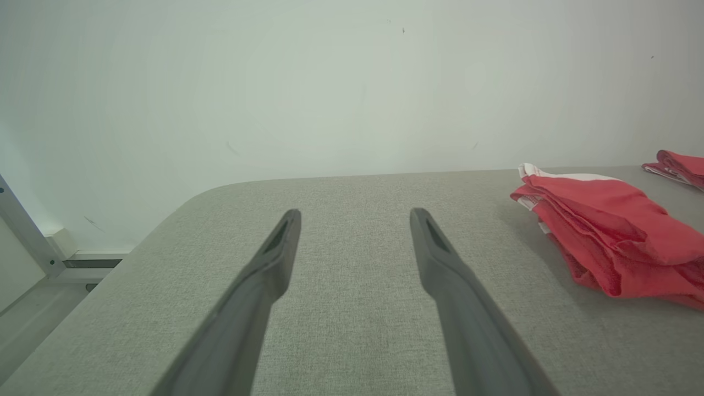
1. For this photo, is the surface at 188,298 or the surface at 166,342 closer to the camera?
the surface at 166,342
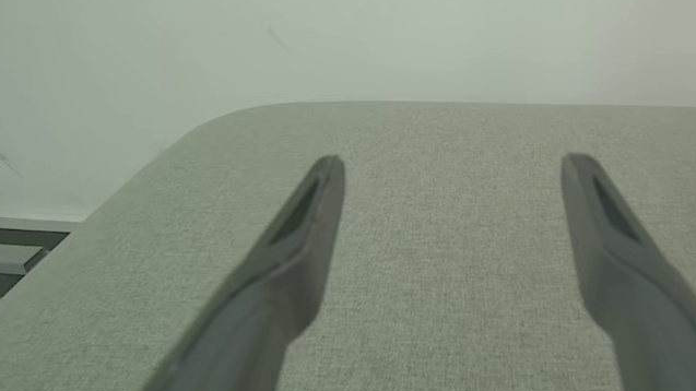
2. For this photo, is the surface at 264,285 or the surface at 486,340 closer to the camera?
the surface at 264,285
